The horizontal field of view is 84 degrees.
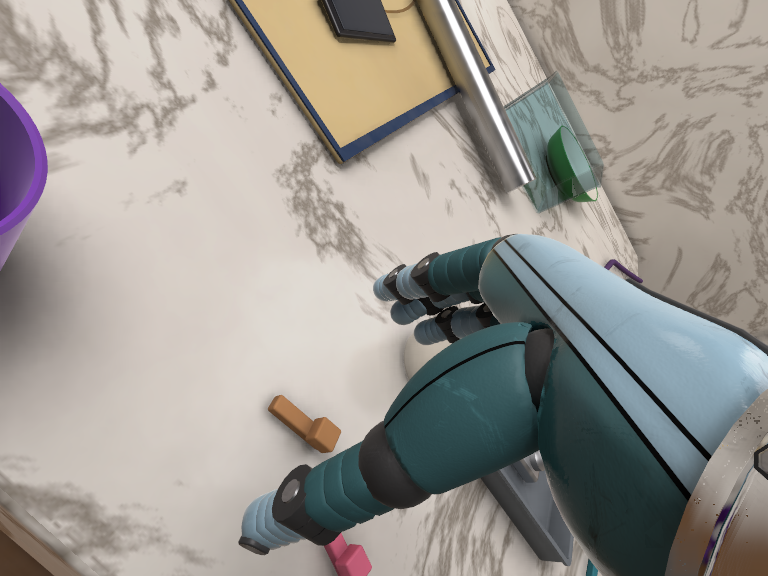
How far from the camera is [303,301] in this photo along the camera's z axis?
0.370m

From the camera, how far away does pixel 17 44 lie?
269 mm

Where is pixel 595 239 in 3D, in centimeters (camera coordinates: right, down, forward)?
(59.8, -13.7, 120.7)

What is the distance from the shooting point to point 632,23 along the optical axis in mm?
1266

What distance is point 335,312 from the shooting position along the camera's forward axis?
39.3cm

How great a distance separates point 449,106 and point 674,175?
1.092 m

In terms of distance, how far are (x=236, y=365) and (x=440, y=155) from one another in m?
0.476

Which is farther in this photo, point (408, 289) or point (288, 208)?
point (288, 208)

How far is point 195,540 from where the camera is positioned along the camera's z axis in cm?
25.3

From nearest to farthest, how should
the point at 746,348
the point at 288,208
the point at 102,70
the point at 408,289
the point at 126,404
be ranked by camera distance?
the point at 746,348
the point at 408,289
the point at 126,404
the point at 102,70
the point at 288,208

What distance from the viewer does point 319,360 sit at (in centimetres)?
36.2

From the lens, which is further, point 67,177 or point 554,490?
point 67,177

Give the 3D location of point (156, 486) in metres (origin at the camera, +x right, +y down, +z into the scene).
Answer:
(-0.132, 0.115, 0.248)

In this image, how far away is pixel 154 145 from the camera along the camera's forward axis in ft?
1.033

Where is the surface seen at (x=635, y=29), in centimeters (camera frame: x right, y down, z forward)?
(74.9, -77.0, 127.0)

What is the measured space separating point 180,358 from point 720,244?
176.8 centimetres

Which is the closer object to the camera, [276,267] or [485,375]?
[485,375]

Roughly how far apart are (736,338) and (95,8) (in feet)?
1.391

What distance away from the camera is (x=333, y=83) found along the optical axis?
19.31 inches

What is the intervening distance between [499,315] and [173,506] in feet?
0.805

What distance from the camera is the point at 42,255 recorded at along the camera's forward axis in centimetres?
24.3

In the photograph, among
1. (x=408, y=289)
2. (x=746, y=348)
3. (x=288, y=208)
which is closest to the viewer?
(x=746, y=348)

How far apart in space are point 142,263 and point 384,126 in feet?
1.163
